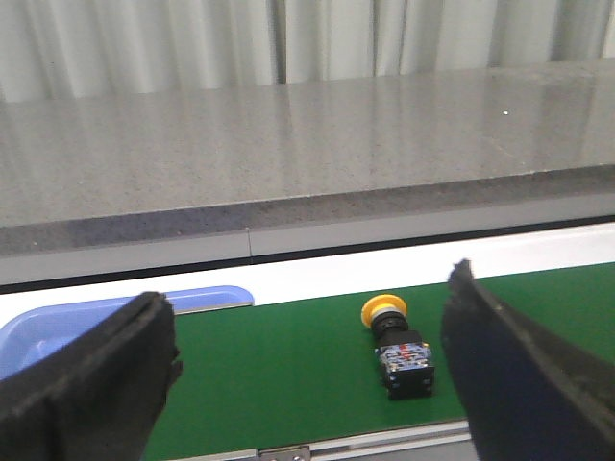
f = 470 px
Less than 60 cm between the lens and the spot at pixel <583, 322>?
Yes
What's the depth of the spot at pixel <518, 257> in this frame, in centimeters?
61.2
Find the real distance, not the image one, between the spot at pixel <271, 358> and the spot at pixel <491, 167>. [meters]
0.413
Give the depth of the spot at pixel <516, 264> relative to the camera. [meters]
0.599
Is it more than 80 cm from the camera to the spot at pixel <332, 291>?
No
